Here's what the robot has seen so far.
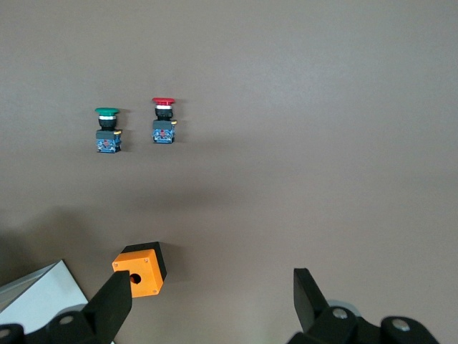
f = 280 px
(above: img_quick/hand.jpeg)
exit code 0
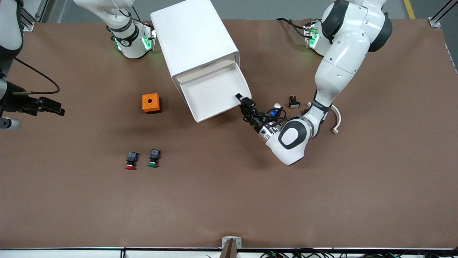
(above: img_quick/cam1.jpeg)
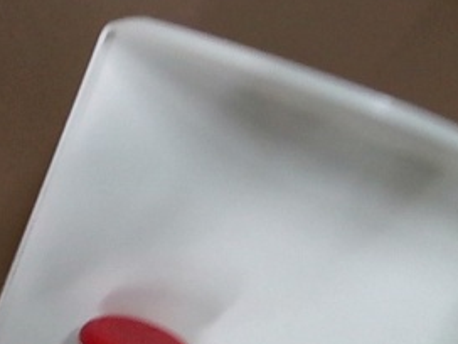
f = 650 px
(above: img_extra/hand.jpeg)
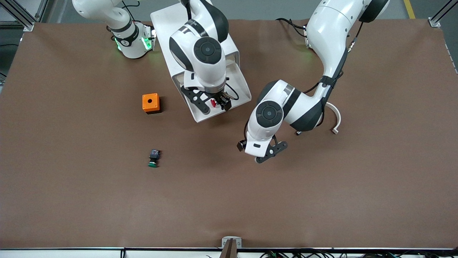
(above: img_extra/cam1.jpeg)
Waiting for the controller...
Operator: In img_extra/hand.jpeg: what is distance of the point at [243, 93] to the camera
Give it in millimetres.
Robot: approximately 219 millimeters
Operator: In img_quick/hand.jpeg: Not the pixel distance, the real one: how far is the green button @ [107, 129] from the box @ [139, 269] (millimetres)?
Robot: approximately 258 millimeters
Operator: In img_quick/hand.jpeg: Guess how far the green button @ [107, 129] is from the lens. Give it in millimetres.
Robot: approximately 488 millimeters
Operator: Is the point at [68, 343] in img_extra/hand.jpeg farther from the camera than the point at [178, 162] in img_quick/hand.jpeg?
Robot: no
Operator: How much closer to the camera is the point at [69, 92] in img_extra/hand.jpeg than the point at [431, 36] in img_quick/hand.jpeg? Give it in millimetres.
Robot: 103 millimeters
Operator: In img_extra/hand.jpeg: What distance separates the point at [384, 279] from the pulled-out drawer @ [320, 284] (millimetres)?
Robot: approximately 24 millimeters
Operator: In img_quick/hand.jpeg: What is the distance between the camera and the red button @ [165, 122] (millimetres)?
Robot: approximately 478 millimeters
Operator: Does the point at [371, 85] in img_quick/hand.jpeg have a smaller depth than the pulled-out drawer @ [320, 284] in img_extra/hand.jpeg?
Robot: no
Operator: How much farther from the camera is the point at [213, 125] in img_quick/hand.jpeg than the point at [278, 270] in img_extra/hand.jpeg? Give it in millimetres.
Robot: 263 millimeters
